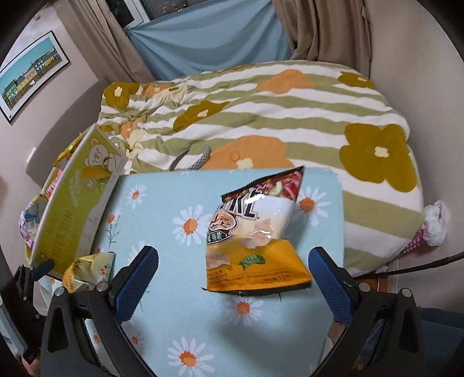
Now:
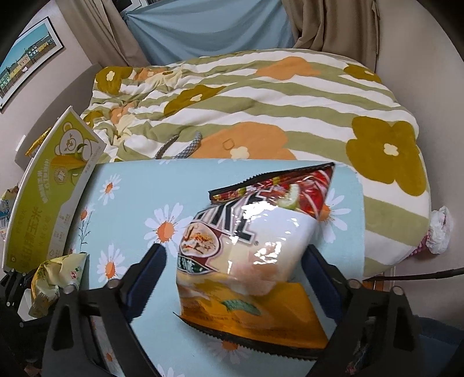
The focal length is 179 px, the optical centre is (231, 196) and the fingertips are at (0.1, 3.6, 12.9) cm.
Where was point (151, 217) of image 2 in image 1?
[178, 216]
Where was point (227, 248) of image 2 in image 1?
[240, 223]
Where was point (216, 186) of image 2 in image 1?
[228, 190]
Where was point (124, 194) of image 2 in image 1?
[151, 200]
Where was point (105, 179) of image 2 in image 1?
[131, 188]
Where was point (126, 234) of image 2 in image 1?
[156, 231]
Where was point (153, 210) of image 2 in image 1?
[179, 210]
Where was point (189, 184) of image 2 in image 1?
[207, 190]
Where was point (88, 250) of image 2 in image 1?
[115, 250]
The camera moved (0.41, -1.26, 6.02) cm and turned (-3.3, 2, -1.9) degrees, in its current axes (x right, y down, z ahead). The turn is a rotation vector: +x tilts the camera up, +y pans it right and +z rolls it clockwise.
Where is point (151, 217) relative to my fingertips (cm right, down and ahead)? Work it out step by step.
Match in image 1: (178, 216)
Lens distortion: too large to triangulate
Depth ≈ 19.0 cm
Right of the camera ≈ -9.2 cm
Down from the camera ≈ 2.4 cm
From the fingertips = (right, down, depth) - fingertips = (-9.2, 2.4, 19.0) - (0.1, 3.6, 12.9) = (-9.3, -1.2, 6.1) cm
Between the fingers? no
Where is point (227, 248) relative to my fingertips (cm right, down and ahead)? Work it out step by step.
Match in image 1: (240, 223)
Lens distortion: small
Corrected for the turn = (240, 223) rotated by (3.3, -2, 1.9) degrees = (233, 213)
Disparity in y = 213 - 248 = -35 px
Pixels from centre = 213 - 196 = 17 px
Depth = (focal length × move down - pixels from centre × move ahead) / disparity = (179 × (-1.26) - 17 × 6.02) / (-35) = (-225.54 - 102.34) / (-35) = -327.88 / (-35) = 9.4 cm
Right of the camera = (x - centre x) × depth / focal length = (227 - 231) × 9.4 / 179 = -0.2 cm
Down from the camera = (y - centre y) × depth / focal length = (248 - 196) × 9.4 / 179 = 2.7 cm
From the fingertips = (right, down, depth) - fingertips = (-0.2, 2.7, 9.4) - (0.1, 3.6, 12.9) = (-0.3, -0.9, -3.5) cm
Between the fingers? maybe
